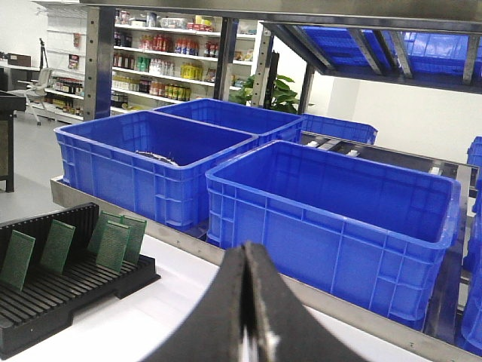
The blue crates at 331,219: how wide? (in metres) Approximately 0.422 m.
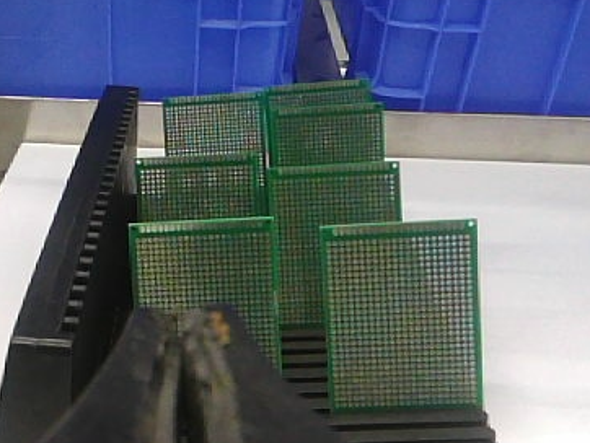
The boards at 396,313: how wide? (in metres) Approximately 0.061 m.
